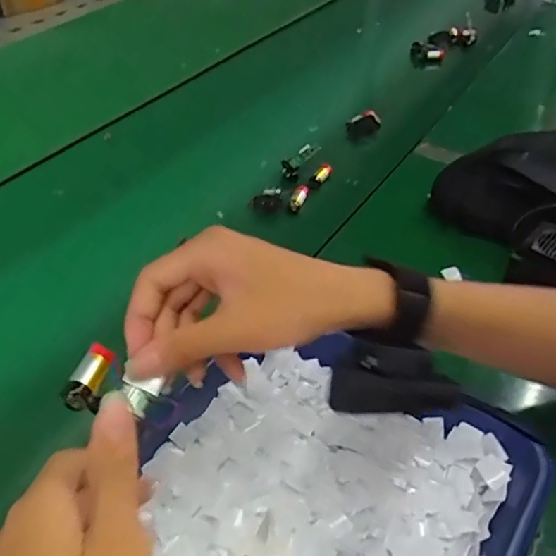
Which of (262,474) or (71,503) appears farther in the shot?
(262,474)

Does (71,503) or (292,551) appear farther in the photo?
(292,551)

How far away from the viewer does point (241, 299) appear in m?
0.291

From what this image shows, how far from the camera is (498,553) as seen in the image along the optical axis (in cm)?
33.2

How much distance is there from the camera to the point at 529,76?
1.108 metres

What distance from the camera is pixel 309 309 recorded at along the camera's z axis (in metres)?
0.292

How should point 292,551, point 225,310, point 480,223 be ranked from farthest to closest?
point 480,223 → point 292,551 → point 225,310

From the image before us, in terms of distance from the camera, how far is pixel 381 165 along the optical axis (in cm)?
81.2

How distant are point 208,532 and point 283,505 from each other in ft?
0.170

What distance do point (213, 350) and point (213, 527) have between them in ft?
0.469

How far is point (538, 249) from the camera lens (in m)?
0.484

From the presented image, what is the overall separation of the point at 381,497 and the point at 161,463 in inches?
6.13

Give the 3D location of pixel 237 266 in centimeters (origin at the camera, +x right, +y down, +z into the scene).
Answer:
(-2.3, -0.6, 29.2)

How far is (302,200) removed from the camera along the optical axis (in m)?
0.631

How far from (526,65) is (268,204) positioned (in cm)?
77.9

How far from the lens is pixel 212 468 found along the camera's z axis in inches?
15.36

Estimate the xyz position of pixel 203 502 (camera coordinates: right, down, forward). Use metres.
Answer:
(-0.051, 0.154, 0.372)

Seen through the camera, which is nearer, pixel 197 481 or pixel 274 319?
pixel 274 319

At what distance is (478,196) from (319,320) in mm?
376

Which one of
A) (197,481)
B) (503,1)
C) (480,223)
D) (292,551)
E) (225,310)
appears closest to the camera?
(225,310)

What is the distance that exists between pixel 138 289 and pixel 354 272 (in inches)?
4.76

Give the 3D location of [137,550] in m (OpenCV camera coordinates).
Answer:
(-0.055, 0.107, 0.213)

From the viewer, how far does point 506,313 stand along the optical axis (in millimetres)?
340
